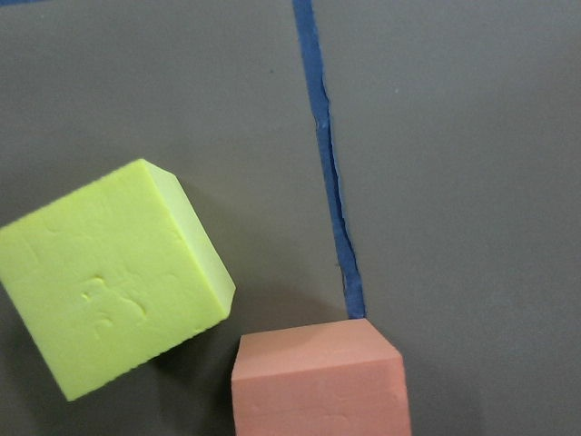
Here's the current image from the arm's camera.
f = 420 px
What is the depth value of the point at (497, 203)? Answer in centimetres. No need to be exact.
22 centimetres
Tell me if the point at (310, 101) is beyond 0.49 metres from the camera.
No
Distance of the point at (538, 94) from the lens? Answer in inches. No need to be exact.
9 inches
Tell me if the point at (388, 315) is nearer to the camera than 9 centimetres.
No
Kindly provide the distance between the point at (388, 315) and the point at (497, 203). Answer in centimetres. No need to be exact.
8 centimetres
